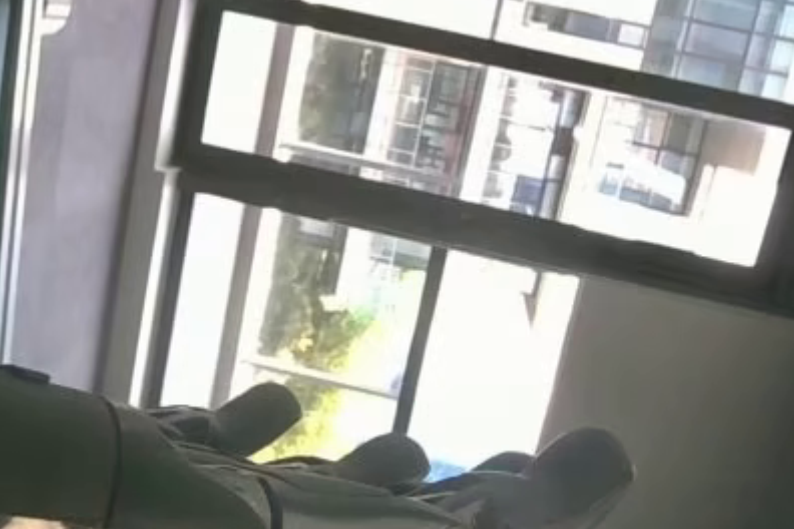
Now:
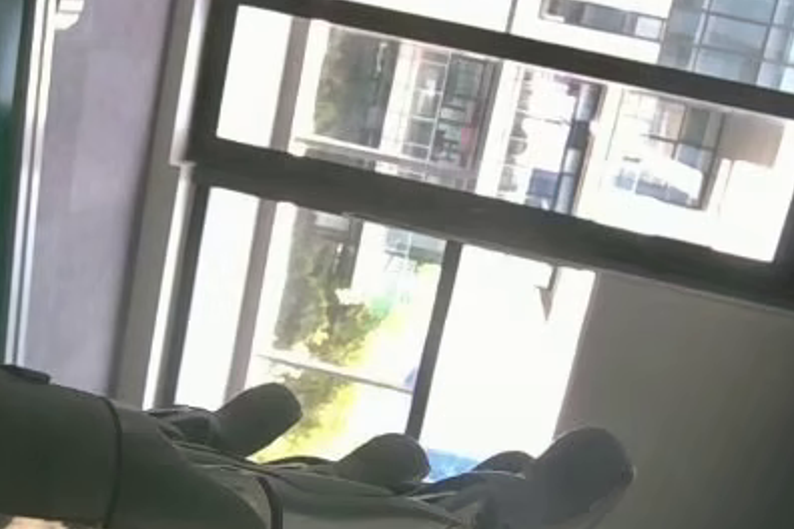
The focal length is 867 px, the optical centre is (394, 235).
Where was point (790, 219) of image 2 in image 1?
[772, 224]
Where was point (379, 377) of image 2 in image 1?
[364, 383]
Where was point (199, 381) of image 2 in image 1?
[184, 387]
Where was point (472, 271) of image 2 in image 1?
[456, 277]
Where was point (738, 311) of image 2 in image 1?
[721, 315]
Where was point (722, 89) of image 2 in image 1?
[705, 95]
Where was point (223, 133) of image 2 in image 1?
[208, 138]
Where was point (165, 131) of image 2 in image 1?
[150, 136]
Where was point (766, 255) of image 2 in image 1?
[748, 260]
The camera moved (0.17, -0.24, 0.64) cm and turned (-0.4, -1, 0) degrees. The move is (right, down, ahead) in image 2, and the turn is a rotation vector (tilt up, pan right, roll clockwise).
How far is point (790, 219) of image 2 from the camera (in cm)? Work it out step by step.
Same point in image 1: (772, 224)
Lens distortion: small
Without the rotation = (772, 224) rotated by (0.4, 1, 0) degrees = (790, 218)
Shift in y = 218 - 219 = -1 px, too small to triangulate
Depth by eye ≈ 279.5 cm
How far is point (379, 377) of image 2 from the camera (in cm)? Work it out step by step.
Same point in image 1: (364, 383)
Lens distortion: small
Without the rotation = (364, 383) rotated by (0.4, 1, 0) degrees = (379, 377)
Shift in x = 379 - 379 = 0 px, too small to triangulate
Depth by eye ≈ 325.1 cm
